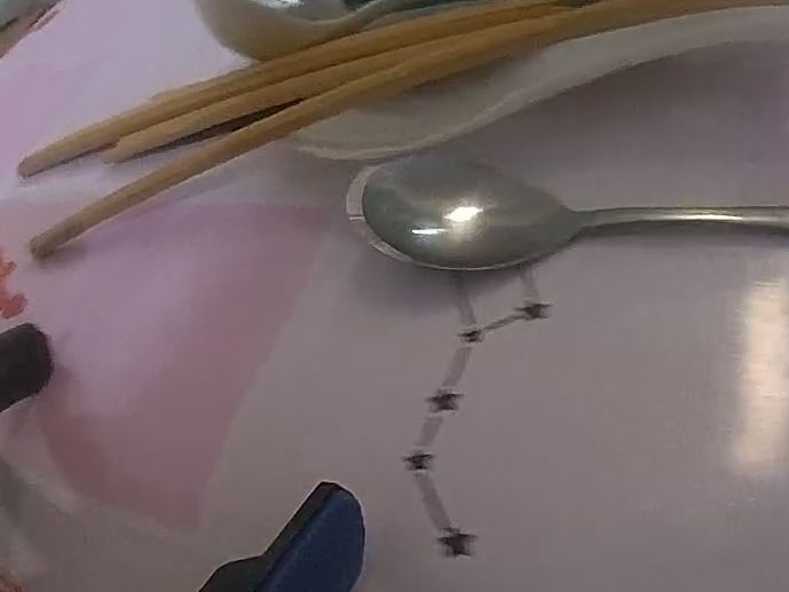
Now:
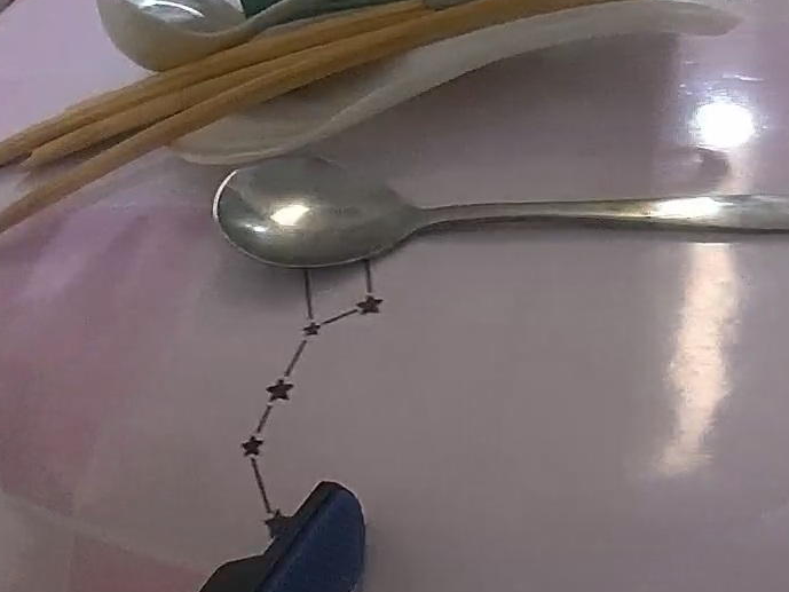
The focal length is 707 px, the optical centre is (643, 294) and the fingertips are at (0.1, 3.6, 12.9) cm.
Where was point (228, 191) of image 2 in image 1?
[374, 189]
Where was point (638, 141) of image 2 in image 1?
[777, 147]
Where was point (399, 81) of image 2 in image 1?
[542, 79]
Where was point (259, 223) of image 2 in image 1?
[426, 224]
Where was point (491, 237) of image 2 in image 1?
[649, 242]
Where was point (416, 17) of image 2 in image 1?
[550, 13]
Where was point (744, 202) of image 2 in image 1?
out of view
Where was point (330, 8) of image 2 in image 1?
out of view
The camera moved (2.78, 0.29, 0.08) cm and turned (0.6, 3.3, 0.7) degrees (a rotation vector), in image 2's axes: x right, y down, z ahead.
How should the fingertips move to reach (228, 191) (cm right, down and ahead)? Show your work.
In image 1: (374, 189)
Lens distortion: too large to triangulate
Estimated depth ≈ 14.9 cm
Right of the camera ≈ -10.1 cm
Down from the camera ≈ -2.5 cm
Offset = (right, down, depth) − fingertips = (-10.1, -2.5, 14.9) − (0.1, 3.6, 12.9) = (-10.2, -6.1, 2.0) cm
Would closing now pinch that exact spot? no
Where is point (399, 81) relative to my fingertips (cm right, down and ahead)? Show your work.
In image 1: (542, 79)
Lens distortion: too large to triangulate
Estimated depth ≈ 17.3 cm
Right of the camera ≈ -6.5 cm
Down from the camera ≈ -5.6 cm
Offset = (right, down, depth) − fingertips = (-6.5, -5.6, 17.3) − (0.1, 3.6, 12.9) = (-6.6, -9.2, 4.4) cm
Would closing now pinch that exact spot? no
